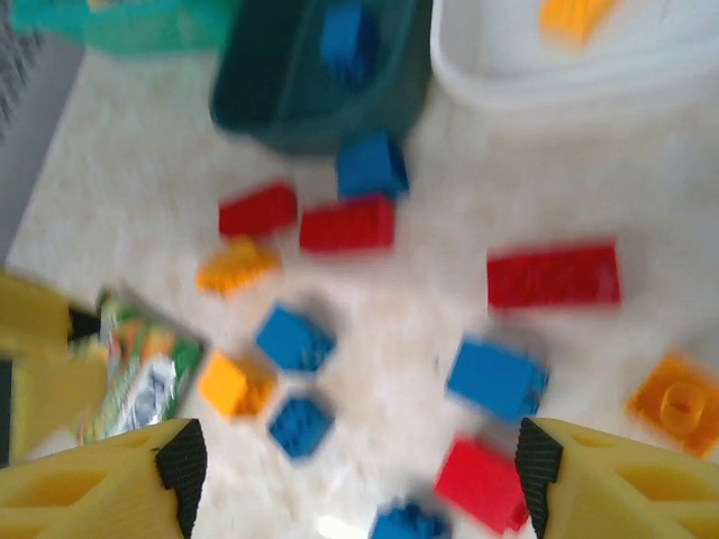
Prompt: What is the distance between the camera and the long red brick at x=553, y=277 in centimeters? Leave out the unit.
Response: 22.7

Prompt: So how far away from us is pixel x=353, y=484 in this picture in centimeters? Leave out the unit.
Response: 27.2

Prompt: Ranking pixel x=622, y=225 and pixel x=143, y=438 by distance from the camera, which comes out farther?
Response: pixel x=622, y=225

Prompt: What is the depth value of pixel x=45, y=393 in centimeters? Leave out the unit.
Response: 14.6

